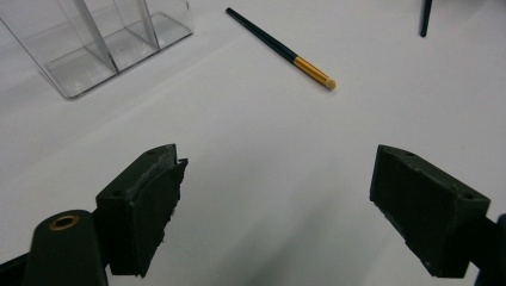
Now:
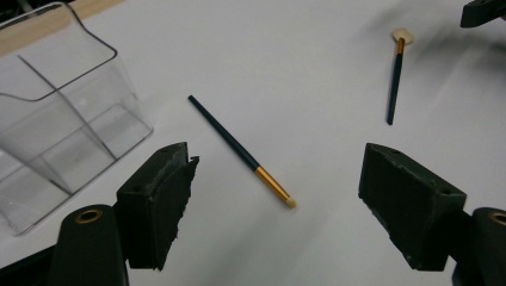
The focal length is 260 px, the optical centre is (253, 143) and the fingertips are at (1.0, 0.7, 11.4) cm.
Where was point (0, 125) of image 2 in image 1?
out of view
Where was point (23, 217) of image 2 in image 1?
[74, 85]
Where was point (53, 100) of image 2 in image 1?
out of view
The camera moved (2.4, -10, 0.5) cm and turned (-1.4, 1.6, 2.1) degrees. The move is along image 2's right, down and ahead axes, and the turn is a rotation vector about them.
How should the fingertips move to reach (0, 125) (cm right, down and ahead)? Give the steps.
Match in image 1: out of view, so can't triangulate
Depth ≈ 13.7 cm
Right of the camera = (x - centre x) * depth / focal length = (0 - 253) * 13.7 / 260 = -13.3 cm
Down from the camera = (y - centre y) * depth / focal length = (125 - 143) * 13.7 / 260 = -0.9 cm
From the fingertips = (right, down, depth) - fingertips = (-13.3, -0.9, 13.7) - (1.0, 0.7, 11.4) = (-14.3, -1.6, 2.3) cm
If I closed now, would that point be between the fingertips? no
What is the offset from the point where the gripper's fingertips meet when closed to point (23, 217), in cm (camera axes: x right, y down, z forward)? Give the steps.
Match in image 1: (74, 85)
Lens distortion: small
Corrected for the turn = (74, 85) rotated by (1.4, -1.6, -2.1) degrees = (60, 84)
Shift in y = 84 - 217 = -133 px
Pixels from centre = 84 - 143 = -59 px
Depth = (focal length * move down - pixels from centre * move ahead) / shift = (260 * (-10) - (-59) * 0.5) / (-133) = (-2600 - (-29.5)) / (-133) = -2570.5 / (-133) = 19.3 cm
Right of the camera ≈ -17.2 cm
Down from the camera ≈ 5.6 cm
From the fingertips = (right, down, depth) - fingertips = (-17.2, 5.6, 19.3) - (1.0, 0.7, 11.4) = (-18.2, 4.9, 7.9) cm
If I closed now, would that point be between the fingertips? no
